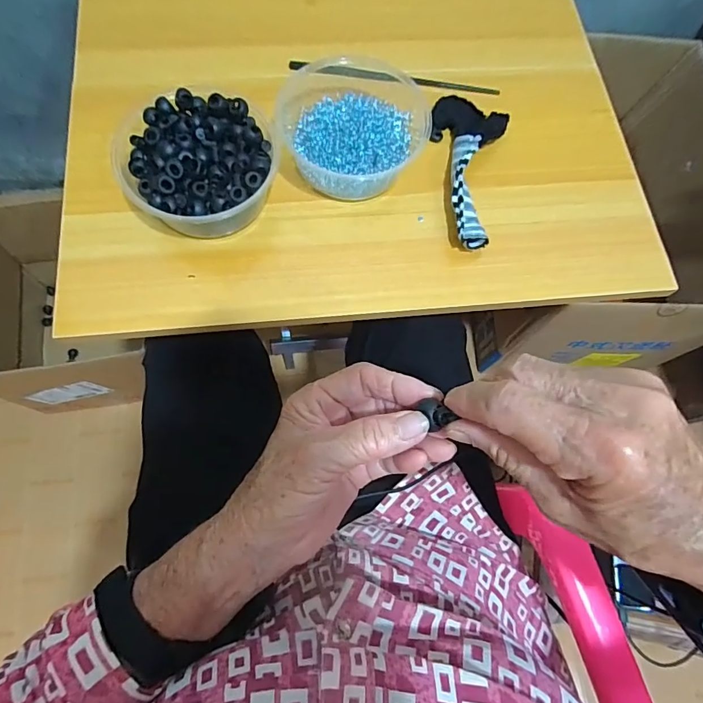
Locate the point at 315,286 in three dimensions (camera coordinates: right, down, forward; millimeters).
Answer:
(-35, -62, 426)

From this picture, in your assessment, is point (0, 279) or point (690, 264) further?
point (690, 264)

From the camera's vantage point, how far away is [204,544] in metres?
0.226

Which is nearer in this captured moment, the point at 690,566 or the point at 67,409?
the point at 690,566

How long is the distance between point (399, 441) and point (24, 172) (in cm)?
117.0

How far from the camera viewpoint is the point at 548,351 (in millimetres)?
769

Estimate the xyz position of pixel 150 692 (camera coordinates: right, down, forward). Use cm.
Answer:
(-11.1, 18.8, 22.6)

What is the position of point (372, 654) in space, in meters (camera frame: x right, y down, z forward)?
(0.011, 0.161, 0.222)

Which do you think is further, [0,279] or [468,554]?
[0,279]

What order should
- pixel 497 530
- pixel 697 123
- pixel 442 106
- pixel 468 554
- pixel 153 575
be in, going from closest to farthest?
pixel 153 575 → pixel 468 554 → pixel 497 530 → pixel 442 106 → pixel 697 123

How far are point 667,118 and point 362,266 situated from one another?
0.837 meters

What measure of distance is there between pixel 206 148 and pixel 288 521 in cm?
34.1

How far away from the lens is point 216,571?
22.8cm

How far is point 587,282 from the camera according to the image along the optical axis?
1.451 ft

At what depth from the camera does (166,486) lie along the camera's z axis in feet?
1.569

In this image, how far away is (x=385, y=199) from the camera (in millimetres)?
459

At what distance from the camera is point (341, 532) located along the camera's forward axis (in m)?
0.351

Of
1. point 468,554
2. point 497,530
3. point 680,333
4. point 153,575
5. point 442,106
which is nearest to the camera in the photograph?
point 153,575

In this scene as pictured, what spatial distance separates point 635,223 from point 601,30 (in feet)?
2.001

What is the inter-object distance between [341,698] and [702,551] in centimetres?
17.0

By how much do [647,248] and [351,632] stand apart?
0.455 metres

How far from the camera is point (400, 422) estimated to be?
22.8 cm

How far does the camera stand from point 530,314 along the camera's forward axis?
2.354 feet
